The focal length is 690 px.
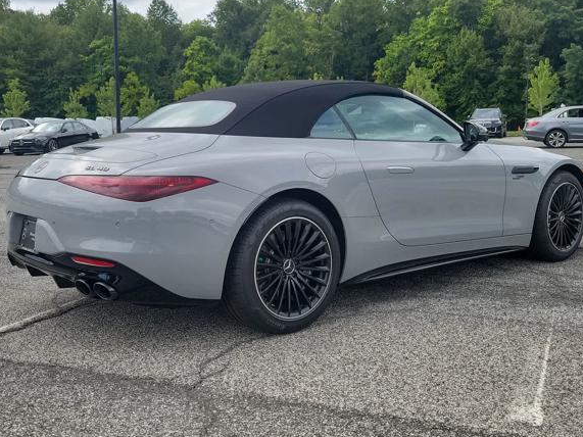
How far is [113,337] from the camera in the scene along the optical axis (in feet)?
12.1

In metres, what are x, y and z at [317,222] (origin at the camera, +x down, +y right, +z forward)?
(0.02, 0.14, 3.75)

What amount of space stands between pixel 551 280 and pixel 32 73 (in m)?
77.8

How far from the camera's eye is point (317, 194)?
380 cm

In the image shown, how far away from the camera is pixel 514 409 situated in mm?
2675

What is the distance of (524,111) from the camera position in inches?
2429

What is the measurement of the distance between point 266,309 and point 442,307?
1.17 m

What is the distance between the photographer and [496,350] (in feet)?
11.0

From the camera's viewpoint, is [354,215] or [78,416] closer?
[78,416]

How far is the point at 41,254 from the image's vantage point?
360 centimetres

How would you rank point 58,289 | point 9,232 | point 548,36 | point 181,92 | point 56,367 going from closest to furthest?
1. point 56,367
2. point 9,232
3. point 58,289
4. point 548,36
5. point 181,92

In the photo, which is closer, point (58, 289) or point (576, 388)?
point (576, 388)

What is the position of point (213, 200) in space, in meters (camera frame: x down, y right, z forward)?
(-0.09, -0.38, 3.39)

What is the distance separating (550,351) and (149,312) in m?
2.26

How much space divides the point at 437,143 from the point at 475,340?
1.55 m

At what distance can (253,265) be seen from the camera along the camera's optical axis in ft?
11.5

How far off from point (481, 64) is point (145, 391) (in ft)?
212

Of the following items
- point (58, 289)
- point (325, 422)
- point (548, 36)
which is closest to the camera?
point (325, 422)

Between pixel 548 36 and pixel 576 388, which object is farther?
pixel 548 36

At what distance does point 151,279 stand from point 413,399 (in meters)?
1.34

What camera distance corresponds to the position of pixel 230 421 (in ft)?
8.56

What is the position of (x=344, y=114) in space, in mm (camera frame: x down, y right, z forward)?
(-626, 321, 4172)

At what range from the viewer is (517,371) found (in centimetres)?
308
